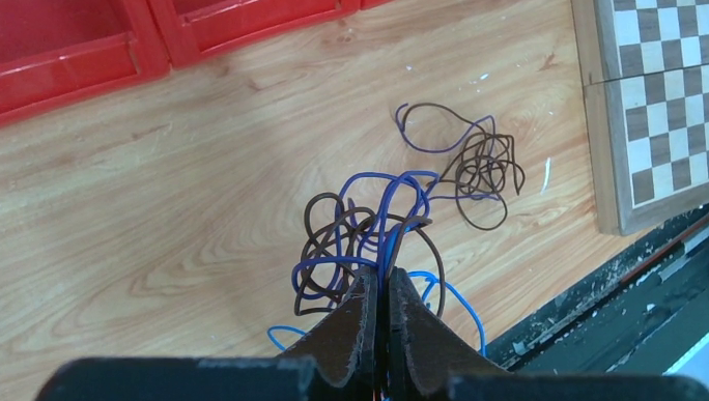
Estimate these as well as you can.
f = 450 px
What's the depth to the point at (x=708, y=74)? (in centimeters) Use a full sentence.
=> The range from the camera to the point at (x=708, y=74) is 44.2cm.
Out of the point at (x=614, y=256) and the point at (x=278, y=87), which is closer in? Use a full sentence.
=> Of the point at (x=614, y=256) and the point at (x=278, y=87), the shallower in depth is the point at (x=278, y=87).
I want to know how far the point at (x=63, y=277) is from the camera. (in centimeters) Use a full sentence.
=> In this image, the depth of the point at (x=63, y=277) is roughly 26.1cm.
From this vantage point, how far off is the point at (x=275, y=238)? (in centimeters) Use a full sentence.
=> In camera coordinates, the point at (x=275, y=238) has a depth of 30.5cm.
distance the point at (x=278, y=87) and the point at (x=145, y=3)
(in centimeters) Use a full sentence.
=> From the point at (x=278, y=87) to the point at (x=145, y=3) it is 10.0cm.
How much distance separates the camera from the point at (x=311, y=45)? (in centimeters) Use a full sentence.
=> The range from the camera to the point at (x=311, y=45) is 31.2cm.
